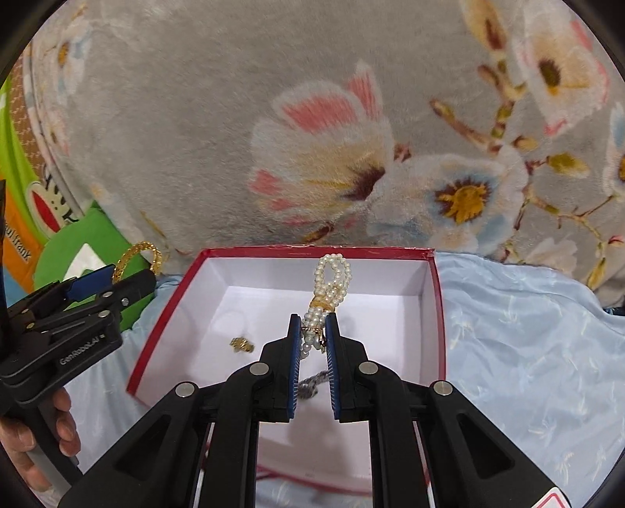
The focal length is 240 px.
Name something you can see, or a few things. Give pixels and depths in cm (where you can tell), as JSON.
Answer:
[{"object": "box", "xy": [437, 312], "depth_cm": 21.0}, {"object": "pale blue bed sheet", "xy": [527, 351]}, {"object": "grey floral blanket", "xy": [195, 117], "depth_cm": 21.3}, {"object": "pearl bracelet", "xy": [332, 277]}]

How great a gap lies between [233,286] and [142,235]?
0.726 ft

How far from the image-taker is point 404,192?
0.252 meters

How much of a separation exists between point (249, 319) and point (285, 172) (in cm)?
21.6

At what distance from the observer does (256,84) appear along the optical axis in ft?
0.595

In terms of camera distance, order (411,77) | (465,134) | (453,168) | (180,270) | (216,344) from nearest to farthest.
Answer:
(411,77)
(465,134)
(453,168)
(216,344)
(180,270)

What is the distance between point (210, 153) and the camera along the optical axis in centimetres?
25.1

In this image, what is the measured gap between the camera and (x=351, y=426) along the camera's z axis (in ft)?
0.708

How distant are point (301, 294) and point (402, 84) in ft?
0.979

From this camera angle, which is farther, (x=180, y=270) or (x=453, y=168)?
(x=180, y=270)

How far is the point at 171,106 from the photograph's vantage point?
201 millimetres

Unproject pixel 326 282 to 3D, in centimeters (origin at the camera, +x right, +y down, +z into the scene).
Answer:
(0.8, 1.3, 15.9)

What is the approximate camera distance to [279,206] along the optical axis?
0.997ft

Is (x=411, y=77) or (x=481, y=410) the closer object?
(x=411, y=77)

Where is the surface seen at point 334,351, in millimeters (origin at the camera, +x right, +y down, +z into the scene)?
(8, 35, 90)

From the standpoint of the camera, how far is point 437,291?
0.217 metres

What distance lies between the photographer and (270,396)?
6.8 centimetres

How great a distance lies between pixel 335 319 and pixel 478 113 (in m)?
0.225
